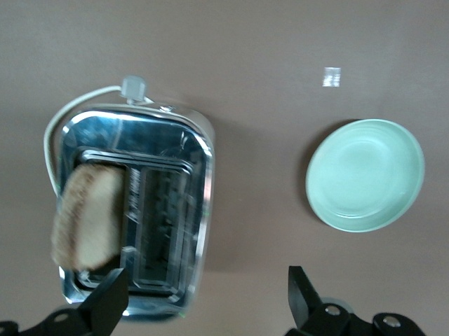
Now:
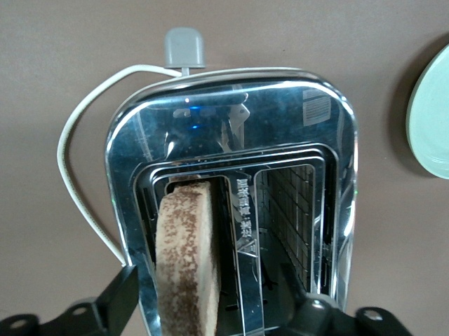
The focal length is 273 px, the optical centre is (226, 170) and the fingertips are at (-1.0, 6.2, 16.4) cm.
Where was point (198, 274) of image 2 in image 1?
[84, 208]
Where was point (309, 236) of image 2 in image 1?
[176, 223]
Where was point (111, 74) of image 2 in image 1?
[99, 87]
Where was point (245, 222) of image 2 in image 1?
[134, 198]
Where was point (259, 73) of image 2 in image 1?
[156, 113]
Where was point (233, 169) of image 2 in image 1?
[133, 163]
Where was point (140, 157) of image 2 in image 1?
[80, 142]
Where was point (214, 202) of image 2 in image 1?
[122, 182]
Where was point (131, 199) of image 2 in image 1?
[71, 163]
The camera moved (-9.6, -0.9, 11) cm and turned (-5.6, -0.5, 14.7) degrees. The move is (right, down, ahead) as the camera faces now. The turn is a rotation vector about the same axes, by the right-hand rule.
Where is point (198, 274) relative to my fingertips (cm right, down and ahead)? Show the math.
In image 1: (84, 208)
Lens distortion: small
With the camera's turn undone = (84, 208) rotated by (5.6, 0.5, -14.7) degrees = (100, 215)
Shift in x = 100 − 198 = -98 px
Pixels from centre = 100 − 226 = -126 px
Depth = (focal length × move right − pixels from centre × move ahead) / shift = (273 × (-9.6) − (-126) × 11) / (-98) = (-2620.8 − (-1386)) / (-98) = -1234.8 / (-98) = 12.6 cm
Right of the camera = (x − centre x) × depth / focal length = (198 − 226) × 12.6 / 273 = -1.3 cm
Down from the camera = (y − centre y) × depth / focal length = (274 − 170) × 12.6 / 273 = 4.8 cm
From the fingertips = (right, down, depth) − fingertips = (-1.3, 4.8, 12.6) − (-1.0, 6.2, 16.4) = (-0.3, -1.4, -3.8) cm
Would closing now pinch that exact spot? maybe
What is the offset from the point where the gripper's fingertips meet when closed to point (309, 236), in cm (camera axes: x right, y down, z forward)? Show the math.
In image 1: (176, 223)
Lens distortion: small
With the camera's turn undone = (176, 223) rotated by (5.6, 0.5, -14.7) degrees = (191, 206)
Shift in x = 191 − 309 = -118 px
Pixels from centre = 191 − 226 = -35 px
Depth = (focal length × move right − pixels from centre × move ahead) / shift = (273 × (-9.6) − (-35) × 11) / (-118) = (-2620.8 − (-385)) / (-118) = -2235.8 / (-118) = 18.9 cm
Right of the camera = (x − centre x) × depth / focal length = (309 − 226) × 18.9 / 273 = 5.7 cm
Down from the camera = (y − centre y) × depth / focal length = (236 − 170) × 18.9 / 273 = 4.6 cm
From the fingertips = (right, down, depth) − fingertips = (5.7, 4.6, 18.9) − (-1.0, 6.2, 16.4) = (6.7, -1.6, 2.5) cm
Would closing now pinch that exact spot? no
